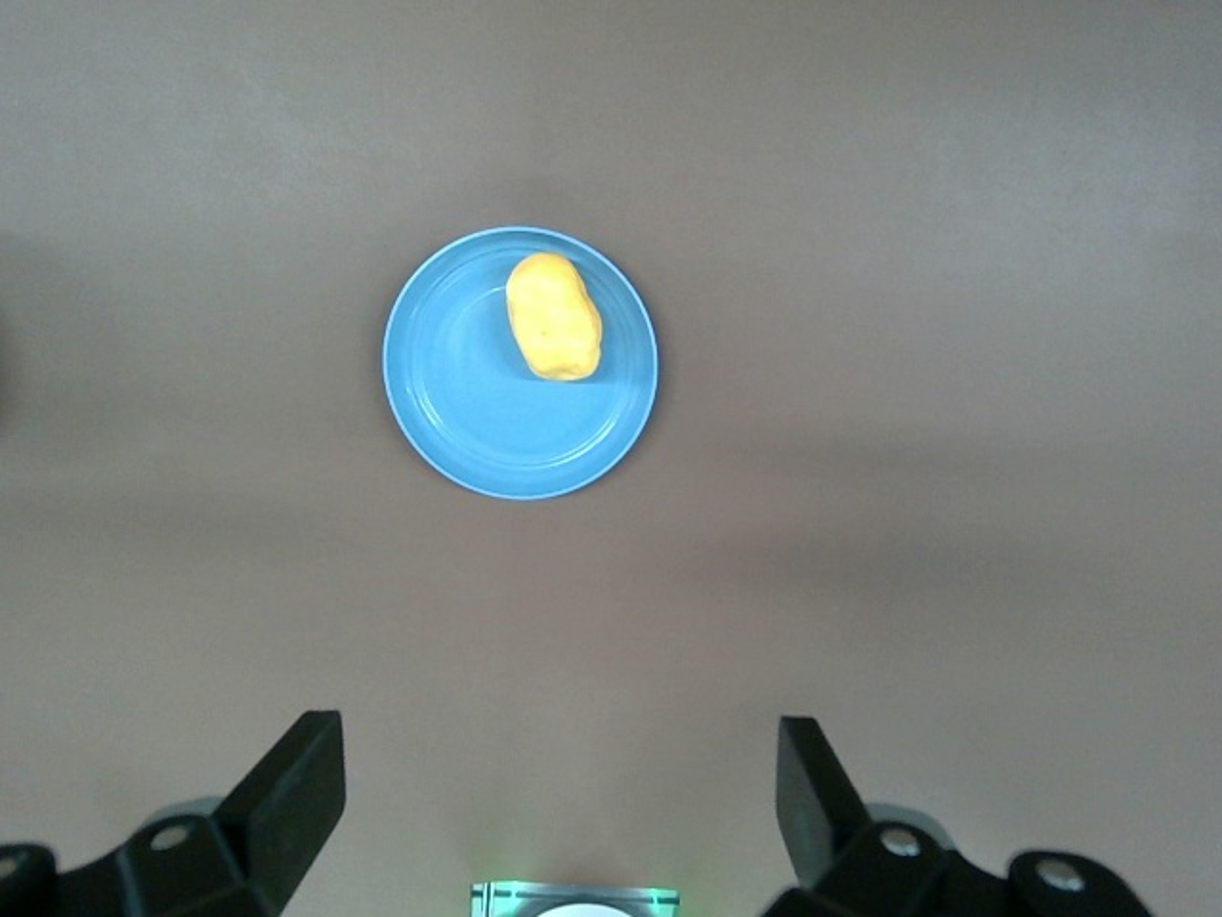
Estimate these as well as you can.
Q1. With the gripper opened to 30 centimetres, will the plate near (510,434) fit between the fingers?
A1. Yes

